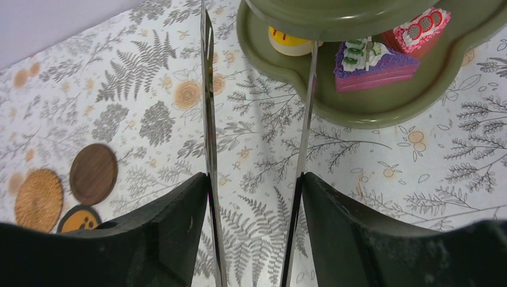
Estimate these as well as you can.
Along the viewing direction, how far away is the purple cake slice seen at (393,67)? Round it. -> about 9 in
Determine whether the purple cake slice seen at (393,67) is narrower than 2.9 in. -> yes
